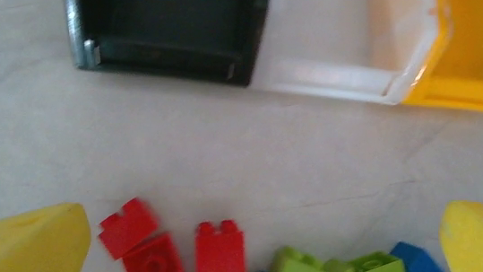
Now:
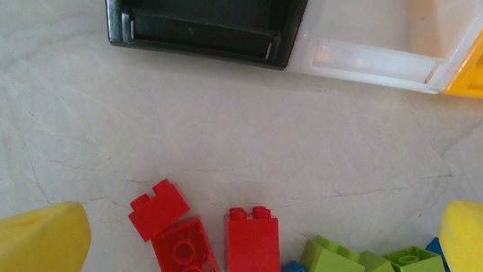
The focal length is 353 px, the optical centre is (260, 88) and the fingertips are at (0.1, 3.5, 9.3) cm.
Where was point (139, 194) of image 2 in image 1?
[109, 214]
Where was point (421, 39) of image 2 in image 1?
[381, 52]
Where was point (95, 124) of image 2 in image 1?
[65, 146]
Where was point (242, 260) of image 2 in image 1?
out of view
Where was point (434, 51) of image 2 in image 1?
[392, 65]
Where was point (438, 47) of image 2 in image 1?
[395, 60]
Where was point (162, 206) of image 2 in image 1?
[132, 225]
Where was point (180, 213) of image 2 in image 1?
[150, 230]
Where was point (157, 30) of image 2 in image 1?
[123, 54]
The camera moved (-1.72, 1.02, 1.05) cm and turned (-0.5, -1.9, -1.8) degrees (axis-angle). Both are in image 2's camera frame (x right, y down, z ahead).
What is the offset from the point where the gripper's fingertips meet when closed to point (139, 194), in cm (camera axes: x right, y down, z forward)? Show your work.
In image 1: (109, 214)
Lens distortion: small
Without the rotation = (109, 214) rotated by (0.5, 1.9, 1.8) degrees = (119, 204)
Shift in x = 119 - 139 = -20 px
Pixels from centre = 119 - 260 = -141 px
Depth = (focal length * move right - pixels from centre * move ahead) / shift = (353 * (-1.72) - (-141) * 1.05) / (-20) = (-607.16 - (-148.05)) / (-20) = -459.11 / (-20) = 23.0 cm
Right of the camera = (x - centre x) * depth / focal length = (139 - 260) * 23.0 / 353 = -7.9 cm
Down from the camera = (y - centre y) * depth / focal length = (194 - 88) * 23.0 / 353 = 6.9 cm
Offset = (right, down, depth) - fingertips = (-7.9, 6.9, 23.0) - (0.1, 3.5, 9.3) = (-8.0, 3.4, 13.7) cm
Between the fingers? no
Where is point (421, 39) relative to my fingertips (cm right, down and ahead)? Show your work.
In image 1: (381, 52)
Lens distortion: small
Without the rotation = (381, 52) rotated by (0.5, 1.9, 1.8) degrees = (395, 52)
Shift in x = 395 - 421 = -26 px
Pixels from centre = 395 - 260 = 135 px
Depth = (focal length * move right - pixels from centre * move ahead) / shift = (353 * (-1.72) - 135 * 1.05) / (-26) = (-607.16 - 141.75) / (-26) = -748.91 / (-26) = 28.8 cm
Right of the camera = (x - centre x) * depth / focal length = (421 - 260) * 28.8 / 353 = 13.1 cm
Down from the camera = (y - centre y) * depth / focal length = (39 - 88) * 28.8 / 353 = -4.0 cm
Offset = (right, down, depth) - fingertips = (13.1, -4.0, 28.8) - (0.1, 3.5, 9.3) = (13.0, -7.5, 19.5) cm
Between the fingers? no
